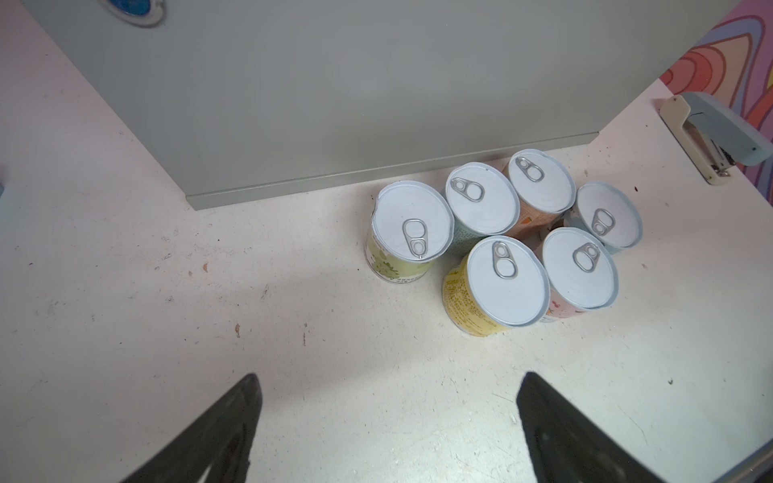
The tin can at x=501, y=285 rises 6.2 centimetres from the table.
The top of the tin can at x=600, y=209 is 6.2 centimetres above the table.
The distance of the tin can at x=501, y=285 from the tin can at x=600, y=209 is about 15.0 centimetres.
